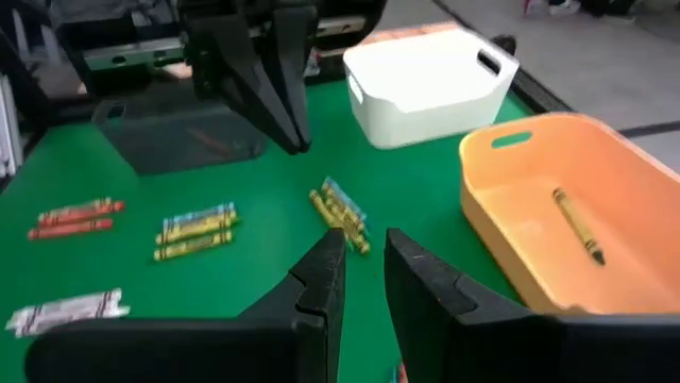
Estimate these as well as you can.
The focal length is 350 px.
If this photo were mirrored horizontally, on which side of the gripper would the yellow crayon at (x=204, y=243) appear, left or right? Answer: right
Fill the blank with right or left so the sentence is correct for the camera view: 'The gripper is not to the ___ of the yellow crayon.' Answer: left
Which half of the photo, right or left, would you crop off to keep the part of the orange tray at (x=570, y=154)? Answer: left
